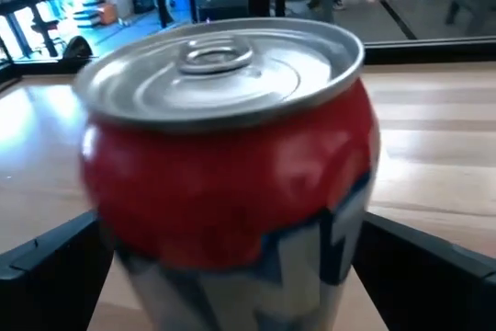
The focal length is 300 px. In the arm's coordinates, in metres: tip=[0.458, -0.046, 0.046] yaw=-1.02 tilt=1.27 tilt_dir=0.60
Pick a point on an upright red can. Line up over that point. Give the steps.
Upright red can: at (224, 157)
Going straight down, the gripper lands at: (249, 300)
Error right in the image: about 0.001 m
Error up in the image: about -0.030 m (measured in the arm's xy plane; from this camera angle, the point appears above the landing spot)
Image right, in the arm's axes = (cos(yaw), sin(yaw)) = (cos(-1.02), sin(-1.02)) = (0.523, -0.852)
Image up, in the arm's axes = (-sin(yaw), cos(yaw)) = (0.852, 0.523)
Move = error right * image right + error up * image up = 0.001 * (0.523, -0.852) + (-0.030) * (0.852, 0.523) = (-0.025, -0.017) m
Goal = tip + move = (0.458, -0.046) + (-0.025, -0.017) = (0.433, -0.063) m
Length of the move = sqrt((-0.025)^2 + (-0.017)^2) = 0.030 m
Lined up before moving (within 0.02 m)? 0.030 >= 0.02, so no
